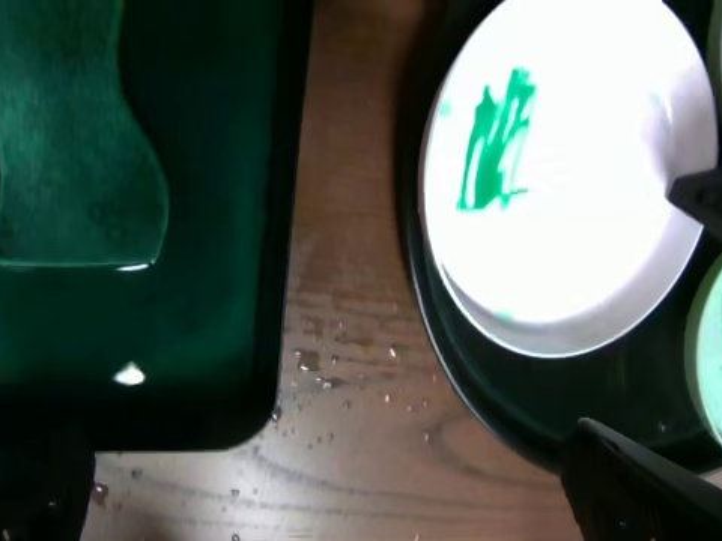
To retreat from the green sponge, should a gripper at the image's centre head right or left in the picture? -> right
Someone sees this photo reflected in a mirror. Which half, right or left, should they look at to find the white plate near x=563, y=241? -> left
